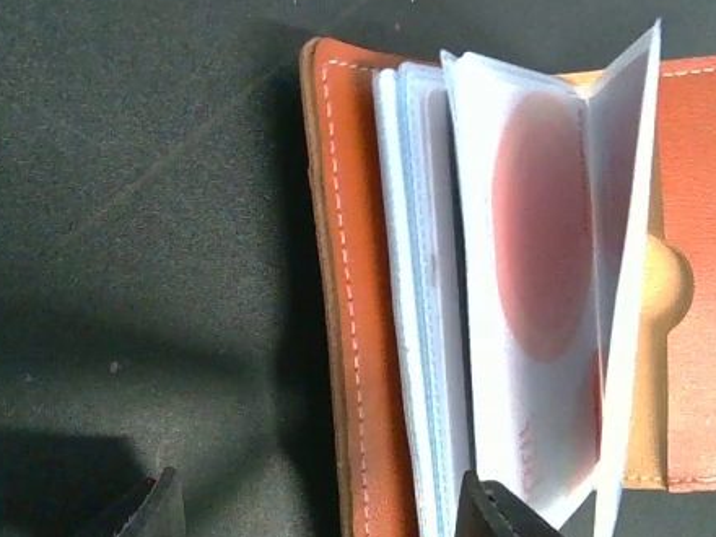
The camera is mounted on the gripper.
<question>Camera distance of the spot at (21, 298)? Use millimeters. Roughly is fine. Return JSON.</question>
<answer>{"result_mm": 84}</answer>
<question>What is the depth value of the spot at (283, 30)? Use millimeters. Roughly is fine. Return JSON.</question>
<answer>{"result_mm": 112}</answer>
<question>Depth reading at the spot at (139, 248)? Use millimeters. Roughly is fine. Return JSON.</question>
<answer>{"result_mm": 95}</answer>
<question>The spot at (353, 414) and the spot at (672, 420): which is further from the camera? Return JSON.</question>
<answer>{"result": "spot at (672, 420)"}</answer>
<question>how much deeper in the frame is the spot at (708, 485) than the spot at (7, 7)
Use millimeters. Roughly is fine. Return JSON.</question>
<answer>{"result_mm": 78}</answer>
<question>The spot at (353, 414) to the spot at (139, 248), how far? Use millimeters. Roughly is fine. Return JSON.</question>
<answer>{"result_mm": 44}</answer>
